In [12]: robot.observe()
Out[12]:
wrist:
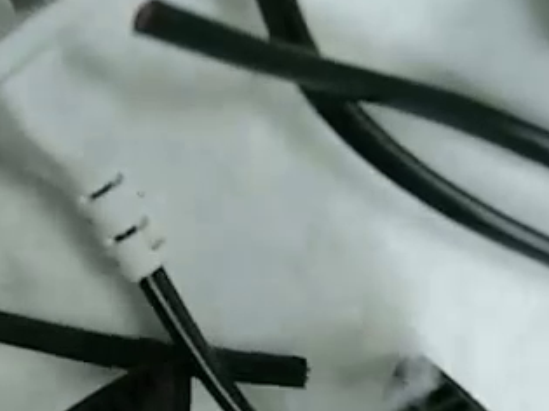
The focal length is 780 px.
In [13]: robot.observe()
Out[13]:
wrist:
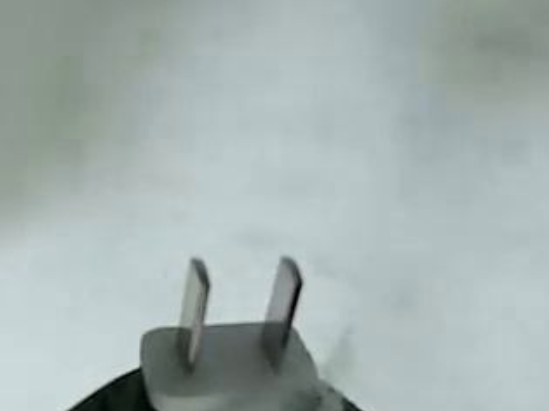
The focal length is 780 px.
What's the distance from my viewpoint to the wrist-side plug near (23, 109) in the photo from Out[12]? Approximately 0.106 meters.
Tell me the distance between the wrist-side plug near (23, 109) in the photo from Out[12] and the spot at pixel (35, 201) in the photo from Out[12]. That's roughly 0.015 meters.
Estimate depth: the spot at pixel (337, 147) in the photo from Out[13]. That's 0.191 meters.
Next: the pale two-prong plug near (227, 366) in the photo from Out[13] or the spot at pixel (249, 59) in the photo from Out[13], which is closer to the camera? The closer one is the pale two-prong plug near (227, 366) in the photo from Out[13].
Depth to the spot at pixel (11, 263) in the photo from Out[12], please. Roughly 0.117 meters.
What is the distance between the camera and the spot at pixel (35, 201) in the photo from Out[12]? Maybe 0.115 meters.
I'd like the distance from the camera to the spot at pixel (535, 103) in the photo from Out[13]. Maybe 0.186 meters.
